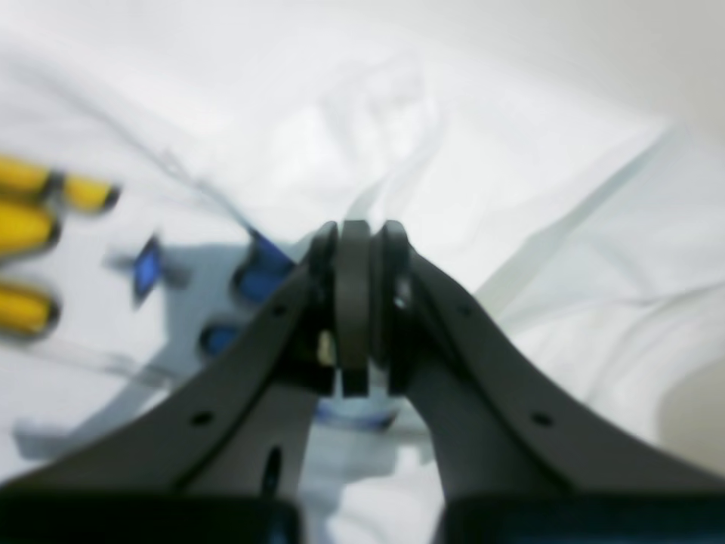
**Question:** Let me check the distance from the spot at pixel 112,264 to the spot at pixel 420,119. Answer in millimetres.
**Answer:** 118 mm

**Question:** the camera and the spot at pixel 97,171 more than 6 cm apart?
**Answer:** yep

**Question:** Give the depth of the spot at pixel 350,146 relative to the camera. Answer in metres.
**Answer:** 0.150 m

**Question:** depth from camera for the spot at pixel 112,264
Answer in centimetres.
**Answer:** 14.5 cm

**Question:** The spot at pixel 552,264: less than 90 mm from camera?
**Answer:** nope

